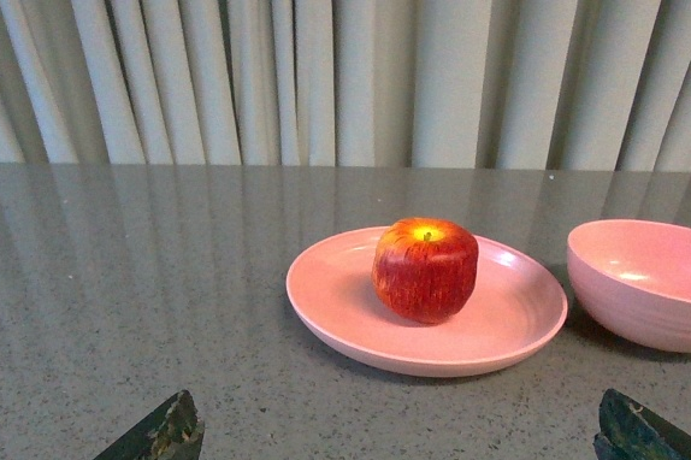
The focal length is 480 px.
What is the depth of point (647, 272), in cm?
37.5
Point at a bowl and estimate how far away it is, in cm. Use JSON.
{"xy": [650, 294], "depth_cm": 27.2}
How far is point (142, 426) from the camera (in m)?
0.08
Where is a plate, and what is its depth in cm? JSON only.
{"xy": [513, 313], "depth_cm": 34.9}
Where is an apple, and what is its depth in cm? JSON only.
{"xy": [425, 259], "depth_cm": 29.8}
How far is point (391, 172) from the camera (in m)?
0.70
